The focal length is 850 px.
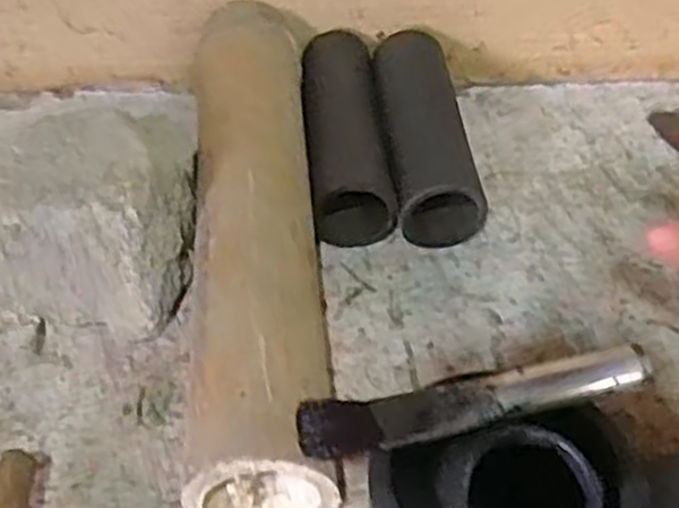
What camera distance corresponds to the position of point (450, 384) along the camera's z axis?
1.133ft

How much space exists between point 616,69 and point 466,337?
290 mm

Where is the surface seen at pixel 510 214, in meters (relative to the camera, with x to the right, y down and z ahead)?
(0.115, -0.027, 0.571)

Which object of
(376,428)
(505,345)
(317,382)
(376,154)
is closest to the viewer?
(376,428)

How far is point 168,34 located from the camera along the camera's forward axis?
65.6cm

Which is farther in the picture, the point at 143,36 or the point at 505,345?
the point at 143,36

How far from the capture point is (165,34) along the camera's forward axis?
0.66 meters

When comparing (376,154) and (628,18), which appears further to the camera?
(628,18)

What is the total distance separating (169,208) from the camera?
1.603ft

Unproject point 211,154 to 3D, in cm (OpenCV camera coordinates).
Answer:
(-7.9, -6.1, 53.0)

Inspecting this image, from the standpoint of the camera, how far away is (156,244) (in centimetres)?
47.7

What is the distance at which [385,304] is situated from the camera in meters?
0.52

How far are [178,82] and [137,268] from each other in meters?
0.26

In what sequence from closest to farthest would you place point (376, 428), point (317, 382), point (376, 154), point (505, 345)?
point (376, 428)
point (317, 382)
point (505, 345)
point (376, 154)

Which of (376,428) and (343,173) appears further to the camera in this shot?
(343,173)

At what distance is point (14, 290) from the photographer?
49.6cm

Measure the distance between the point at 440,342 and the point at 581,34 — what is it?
0.29 metres

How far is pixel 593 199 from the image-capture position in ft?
1.90

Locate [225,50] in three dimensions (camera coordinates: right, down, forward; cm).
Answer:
(-7.8, -13.9, 58.8)

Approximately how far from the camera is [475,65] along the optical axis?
664 mm

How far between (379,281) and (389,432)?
0.21 metres

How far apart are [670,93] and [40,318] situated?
1.584 ft

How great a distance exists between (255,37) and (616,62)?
0.28m
